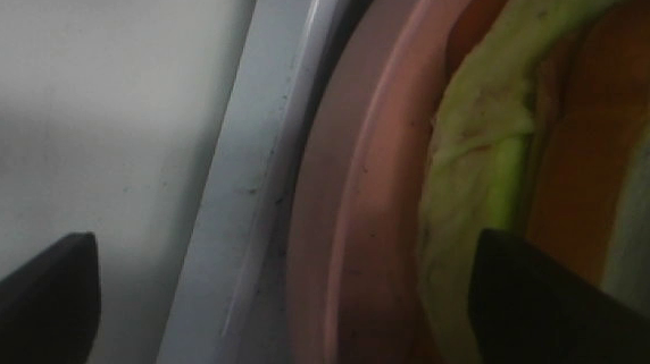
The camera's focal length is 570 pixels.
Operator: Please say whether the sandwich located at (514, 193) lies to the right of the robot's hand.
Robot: yes
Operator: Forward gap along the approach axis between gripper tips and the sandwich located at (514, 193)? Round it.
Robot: 0.04 meters
